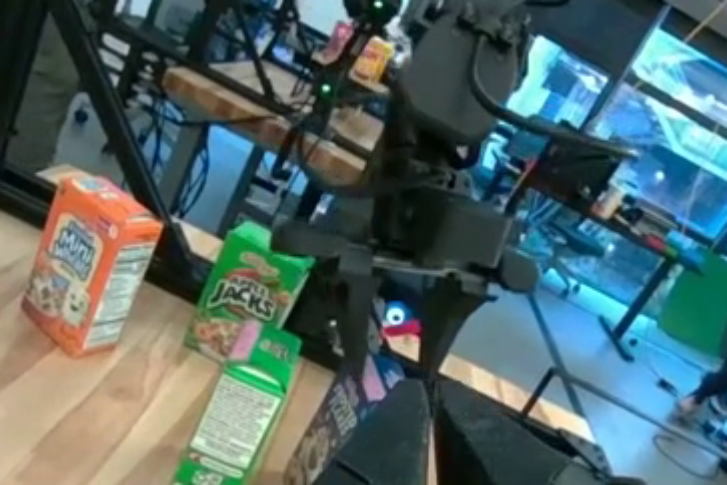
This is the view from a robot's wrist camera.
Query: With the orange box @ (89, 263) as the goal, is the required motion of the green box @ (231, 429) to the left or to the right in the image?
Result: left
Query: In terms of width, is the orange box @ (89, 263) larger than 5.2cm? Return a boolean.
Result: True
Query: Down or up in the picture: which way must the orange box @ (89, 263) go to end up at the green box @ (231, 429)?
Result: down
